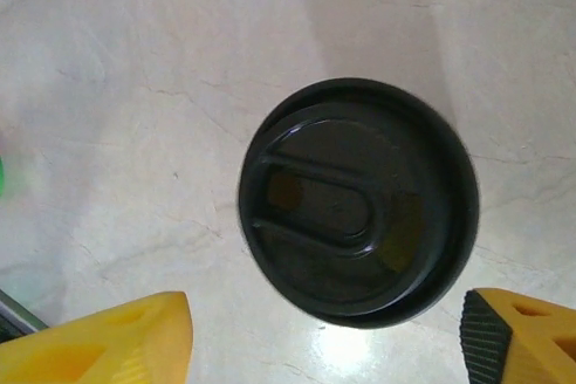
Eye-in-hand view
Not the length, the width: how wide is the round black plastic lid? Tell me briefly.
The physical width of the round black plastic lid comes out to 3.2 inches.
